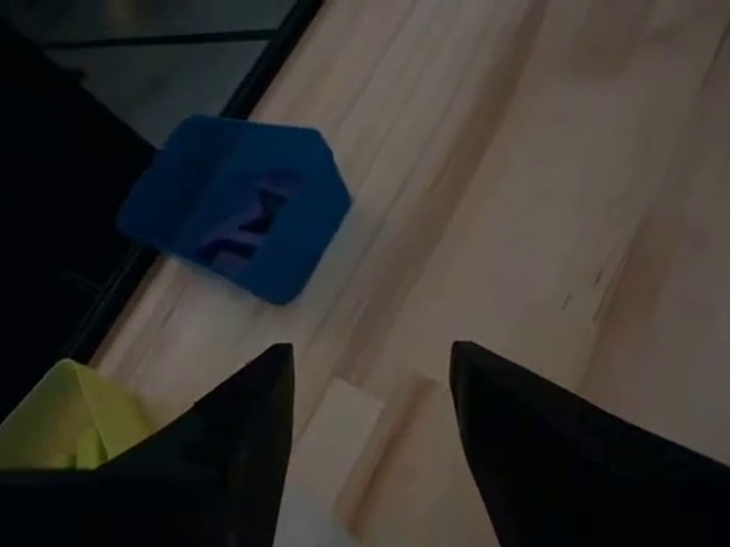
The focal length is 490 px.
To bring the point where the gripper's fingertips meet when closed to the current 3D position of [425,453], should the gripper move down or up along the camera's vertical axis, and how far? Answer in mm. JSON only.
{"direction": "down", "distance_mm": 84}

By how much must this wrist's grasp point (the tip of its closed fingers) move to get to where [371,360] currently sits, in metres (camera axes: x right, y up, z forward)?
(0.002, -0.038, 0.217)

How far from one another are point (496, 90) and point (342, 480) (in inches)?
12.03

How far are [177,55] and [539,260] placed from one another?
2.863 meters

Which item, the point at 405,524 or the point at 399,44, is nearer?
the point at 405,524

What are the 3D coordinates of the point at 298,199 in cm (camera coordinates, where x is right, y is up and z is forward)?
(-4.7, 5.2, 34.7)

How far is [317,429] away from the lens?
1.049 ft

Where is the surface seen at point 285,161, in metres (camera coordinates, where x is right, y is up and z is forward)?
(-0.069, 0.095, 0.416)

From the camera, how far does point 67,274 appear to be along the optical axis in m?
1.609

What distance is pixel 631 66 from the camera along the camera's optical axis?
34.8 cm

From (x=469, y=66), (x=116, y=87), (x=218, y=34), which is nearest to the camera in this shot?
(x=469, y=66)

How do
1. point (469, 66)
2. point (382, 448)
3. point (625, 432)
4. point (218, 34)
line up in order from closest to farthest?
point (625, 432)
point (382, 448)
point (469, 66)
point (218, 34)

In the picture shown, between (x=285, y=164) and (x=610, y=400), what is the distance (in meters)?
0.298

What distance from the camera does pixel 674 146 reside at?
12.17 inches

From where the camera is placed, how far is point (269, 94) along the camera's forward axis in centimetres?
52.5

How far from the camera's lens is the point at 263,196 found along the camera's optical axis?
16.96 inches

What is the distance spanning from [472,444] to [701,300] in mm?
228

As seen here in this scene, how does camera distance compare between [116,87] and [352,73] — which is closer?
[352,73]

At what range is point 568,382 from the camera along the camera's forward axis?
27.2 cm

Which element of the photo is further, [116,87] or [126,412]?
[116,87]

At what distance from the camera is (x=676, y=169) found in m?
0.302

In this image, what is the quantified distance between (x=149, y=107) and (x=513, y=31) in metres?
2.537

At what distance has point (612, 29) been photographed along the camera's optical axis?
370 millimetres

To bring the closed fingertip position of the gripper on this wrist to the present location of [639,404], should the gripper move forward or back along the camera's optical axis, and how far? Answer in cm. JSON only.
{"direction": "forward", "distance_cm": 14.4}

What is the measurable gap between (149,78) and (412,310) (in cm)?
286.2

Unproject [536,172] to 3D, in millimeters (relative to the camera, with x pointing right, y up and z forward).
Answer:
(114, 68, 341)

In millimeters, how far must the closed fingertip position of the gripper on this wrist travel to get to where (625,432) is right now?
53
